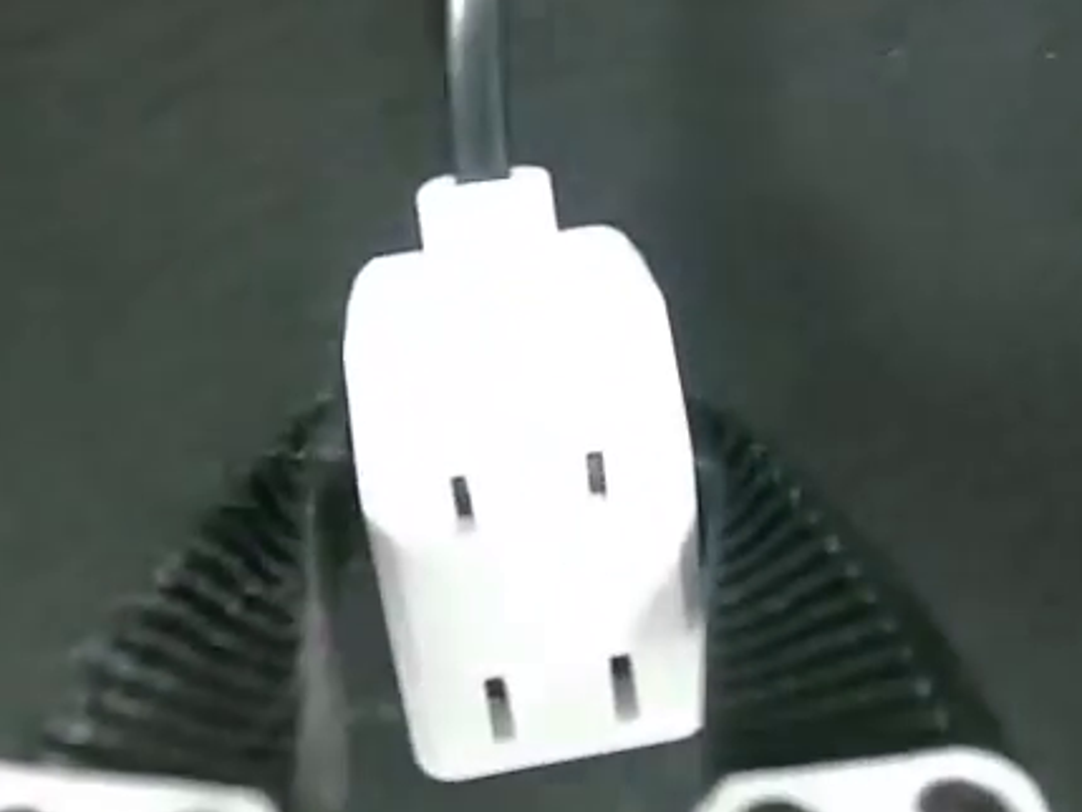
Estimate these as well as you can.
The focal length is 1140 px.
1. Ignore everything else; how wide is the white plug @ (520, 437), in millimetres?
about 33 millimetres
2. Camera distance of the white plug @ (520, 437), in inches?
about 4.5 inches
